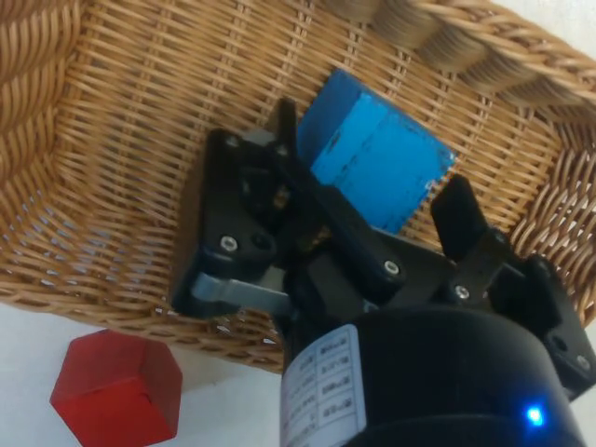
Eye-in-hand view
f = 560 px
Input: What's the camera's distance to the weave at (x=129, y=130), in centimeters? If it isn't there, say N/A.
Output: Roughly 26.4 centimetres.
Input: Need to know if the spot at (x=166, y=209) is further from the camera than the spot at (x=503, y=365). (yes/no)
Output: Yes.
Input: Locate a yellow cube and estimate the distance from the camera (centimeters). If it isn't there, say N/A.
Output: N/A
Input: Please determine how far apart the blue cube at (x=383, y=168) and the spot at (x=21, y=351) are. In centimeters, please. If it isn't there, say N/A.
Output: Roughly 24.1 centimetres.
